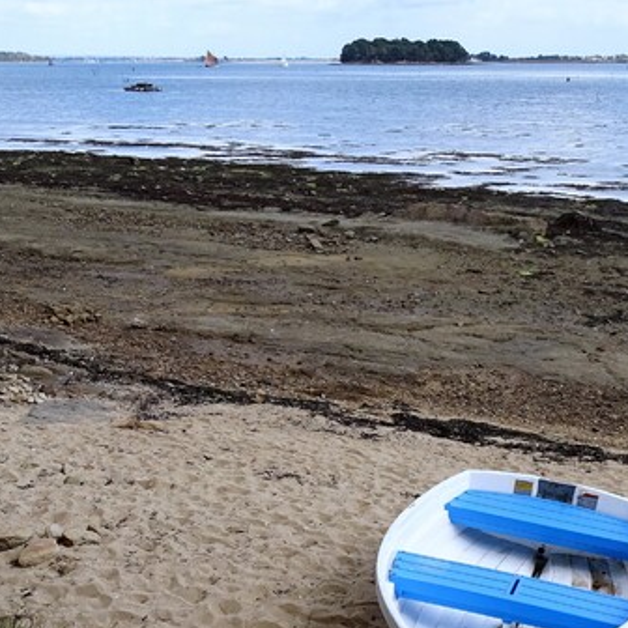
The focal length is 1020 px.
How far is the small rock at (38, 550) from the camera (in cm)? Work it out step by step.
Edges: (12, 561), (57, 542)
Actual size ≈ 32.1 cm
Apparent size = √((57 − 12)² + (561 − 542)²) = 49 px
Distance from the camera = focal length × actual size / apparent size = 1020 × 32.1 / 49 = 668.2 cm
